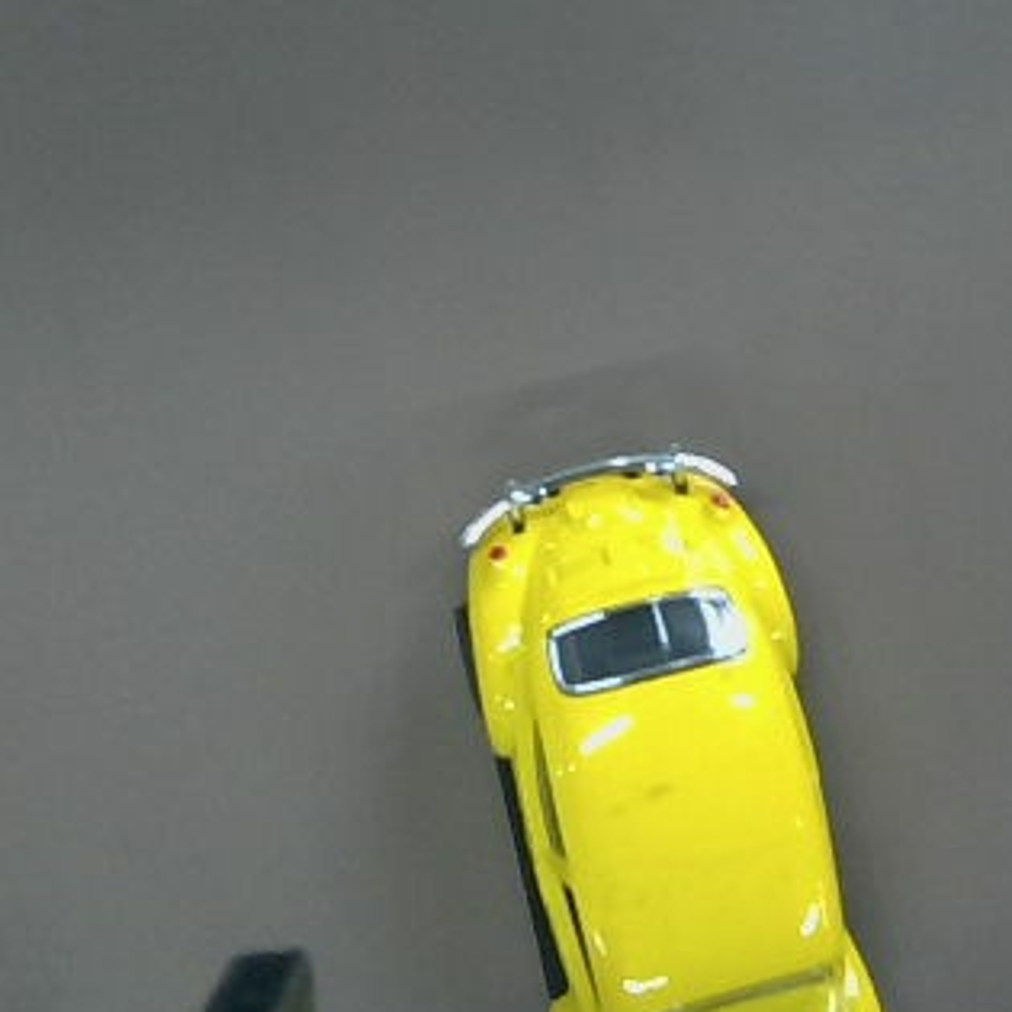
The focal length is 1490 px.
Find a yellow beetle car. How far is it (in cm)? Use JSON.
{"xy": [624, 621], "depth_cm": 20.2}
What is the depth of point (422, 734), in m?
0.228
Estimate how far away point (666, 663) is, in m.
0.200
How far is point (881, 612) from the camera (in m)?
0.237
